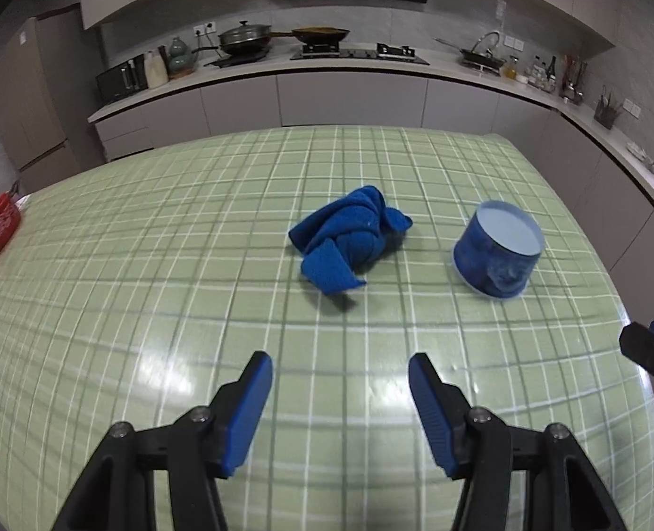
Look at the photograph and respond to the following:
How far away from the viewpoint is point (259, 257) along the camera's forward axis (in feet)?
0.851

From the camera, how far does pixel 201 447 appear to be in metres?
0.060

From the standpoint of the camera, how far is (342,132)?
1.400 feet

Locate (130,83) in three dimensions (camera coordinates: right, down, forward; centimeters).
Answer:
(-126.3, -119.7, 125.1)

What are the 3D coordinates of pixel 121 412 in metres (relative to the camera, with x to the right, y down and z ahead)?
(-0.163, 0.112, 0.162)

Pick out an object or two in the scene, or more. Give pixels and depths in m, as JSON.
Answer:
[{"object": "green checked table", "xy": [157, 256], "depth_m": 0.268}]

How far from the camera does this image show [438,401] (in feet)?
0.259

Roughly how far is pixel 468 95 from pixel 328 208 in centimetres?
153.6

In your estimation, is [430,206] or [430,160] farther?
[430,160]

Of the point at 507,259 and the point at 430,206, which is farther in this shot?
the point at 430,206

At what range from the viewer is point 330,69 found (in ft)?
4.026

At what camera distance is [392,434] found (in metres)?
0.158

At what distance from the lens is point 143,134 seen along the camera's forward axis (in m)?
1.442

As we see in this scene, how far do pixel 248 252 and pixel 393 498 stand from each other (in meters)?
0.234

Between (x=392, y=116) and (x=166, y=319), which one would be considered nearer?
(x=166, y=319)

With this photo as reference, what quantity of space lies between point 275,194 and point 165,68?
1.788 meters

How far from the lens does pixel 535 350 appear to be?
185 mm

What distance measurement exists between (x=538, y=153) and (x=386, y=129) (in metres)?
1.687
